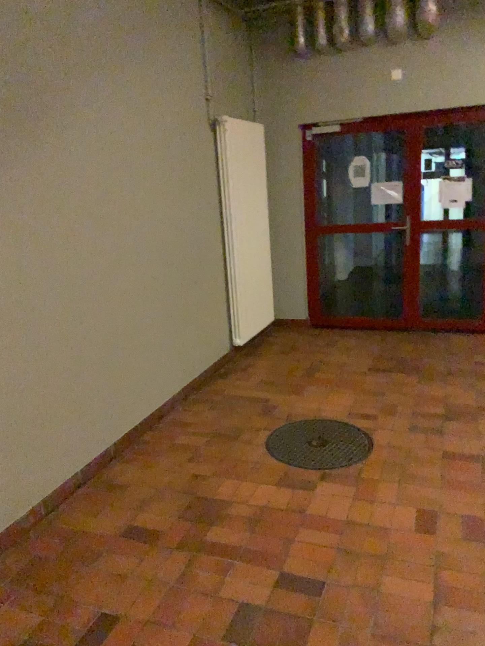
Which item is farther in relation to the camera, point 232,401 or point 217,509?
point 232,401

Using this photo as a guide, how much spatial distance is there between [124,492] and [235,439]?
0.82m

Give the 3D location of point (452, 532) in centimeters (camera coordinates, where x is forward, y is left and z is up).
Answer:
(241, -94, -97)

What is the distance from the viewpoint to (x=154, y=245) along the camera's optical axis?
3750 millimetres

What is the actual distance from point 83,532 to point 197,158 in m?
2.95

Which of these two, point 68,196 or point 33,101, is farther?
point 68,196

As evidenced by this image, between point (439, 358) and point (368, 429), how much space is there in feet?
4.93

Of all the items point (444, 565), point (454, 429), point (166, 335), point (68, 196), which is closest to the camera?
point (444, 565)

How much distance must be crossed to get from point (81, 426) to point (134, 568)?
97 cm

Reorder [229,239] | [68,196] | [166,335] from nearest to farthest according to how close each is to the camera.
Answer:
[68,196] → [166,335] → [229,239]

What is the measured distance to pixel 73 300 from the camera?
297 cm

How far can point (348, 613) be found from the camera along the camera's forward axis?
2.00 meters

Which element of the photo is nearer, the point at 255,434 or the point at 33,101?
the point at 33,101

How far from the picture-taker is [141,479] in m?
3.02

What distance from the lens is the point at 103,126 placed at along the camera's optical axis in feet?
10.4

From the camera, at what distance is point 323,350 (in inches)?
195

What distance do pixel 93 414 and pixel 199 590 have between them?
52.2 inches

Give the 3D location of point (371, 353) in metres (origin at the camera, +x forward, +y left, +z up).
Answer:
(4.82, -1.17, -0.34)

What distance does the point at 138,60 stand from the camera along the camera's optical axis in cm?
347

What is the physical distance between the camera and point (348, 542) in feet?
7.82

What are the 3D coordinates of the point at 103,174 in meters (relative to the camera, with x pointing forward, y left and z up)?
(3.19, 0.82, 0.84)

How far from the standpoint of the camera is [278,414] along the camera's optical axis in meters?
3.78

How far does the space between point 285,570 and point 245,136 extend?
382 cm
